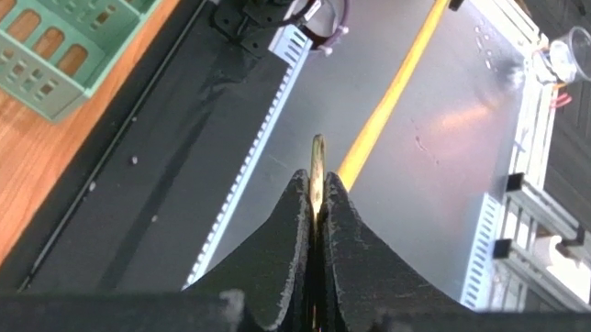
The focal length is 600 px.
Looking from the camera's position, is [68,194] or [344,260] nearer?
[344,260]

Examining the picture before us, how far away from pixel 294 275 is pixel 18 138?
0.463m

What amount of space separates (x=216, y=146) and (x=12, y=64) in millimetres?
208

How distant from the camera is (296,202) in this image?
0.124m

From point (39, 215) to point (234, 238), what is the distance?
179mm

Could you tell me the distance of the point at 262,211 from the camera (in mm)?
615

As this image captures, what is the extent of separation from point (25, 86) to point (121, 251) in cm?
15.9

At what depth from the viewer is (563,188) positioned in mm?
2502

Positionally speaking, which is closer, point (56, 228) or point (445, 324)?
point (445, 324)

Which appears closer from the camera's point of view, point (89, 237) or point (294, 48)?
point (89, 237)

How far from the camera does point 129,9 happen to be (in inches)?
18.45

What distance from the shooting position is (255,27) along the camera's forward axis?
2.094 feet

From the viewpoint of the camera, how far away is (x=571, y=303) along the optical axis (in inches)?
34.12

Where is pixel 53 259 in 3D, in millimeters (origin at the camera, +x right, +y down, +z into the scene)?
(-193, 73, 493)

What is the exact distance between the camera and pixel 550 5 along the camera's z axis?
272.6 cm

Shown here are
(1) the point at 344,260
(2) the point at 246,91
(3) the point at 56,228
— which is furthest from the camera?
(2) the point at 246,91

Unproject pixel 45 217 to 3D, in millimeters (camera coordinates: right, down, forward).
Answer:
(-202, 41, 495)

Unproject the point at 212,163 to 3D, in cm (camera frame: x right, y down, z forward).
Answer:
(-8.1, -0.4, 59.0)

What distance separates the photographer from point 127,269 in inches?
20.65

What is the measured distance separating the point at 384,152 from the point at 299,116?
13.2 centimetres

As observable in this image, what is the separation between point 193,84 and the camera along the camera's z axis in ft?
1.945

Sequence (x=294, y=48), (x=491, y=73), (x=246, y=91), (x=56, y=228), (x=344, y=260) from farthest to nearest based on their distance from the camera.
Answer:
1. (x=491, y=73)
2. (x=294, y=48)
3. (x=246, y=91)
4. (x=56, y=228)
5. (x=344, y=260)

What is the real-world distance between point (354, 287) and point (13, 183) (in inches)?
18.24
